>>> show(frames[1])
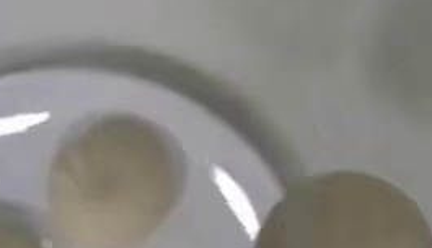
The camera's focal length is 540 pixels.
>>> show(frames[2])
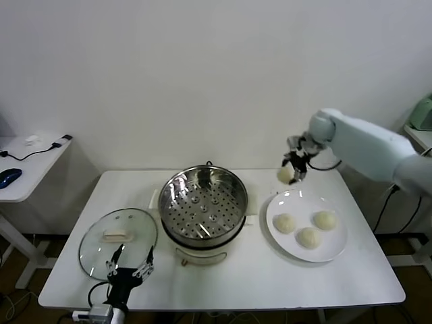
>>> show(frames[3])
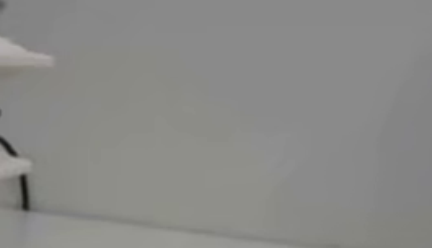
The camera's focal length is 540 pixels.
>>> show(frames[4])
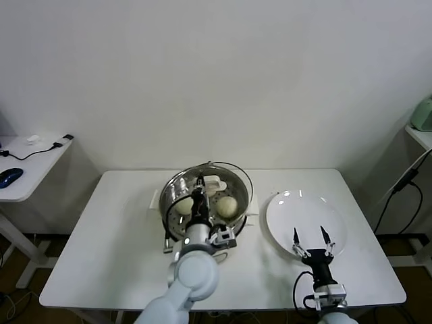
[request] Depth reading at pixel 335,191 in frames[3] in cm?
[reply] ~60.4 cm.
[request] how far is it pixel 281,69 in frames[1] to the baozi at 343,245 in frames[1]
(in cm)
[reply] ~25.4 cm.
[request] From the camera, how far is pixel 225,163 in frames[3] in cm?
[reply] ~62.1 cm.
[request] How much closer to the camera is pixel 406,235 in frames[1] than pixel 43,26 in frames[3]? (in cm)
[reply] 43.6 cm.
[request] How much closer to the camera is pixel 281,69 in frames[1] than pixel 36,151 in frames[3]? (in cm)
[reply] 21.1 cm.
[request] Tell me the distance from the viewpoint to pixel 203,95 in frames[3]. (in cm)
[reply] ~61.9 cm.
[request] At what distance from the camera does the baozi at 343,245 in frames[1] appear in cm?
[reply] ~20.7 cm.
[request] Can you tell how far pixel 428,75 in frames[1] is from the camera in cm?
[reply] ~45.4 cm.
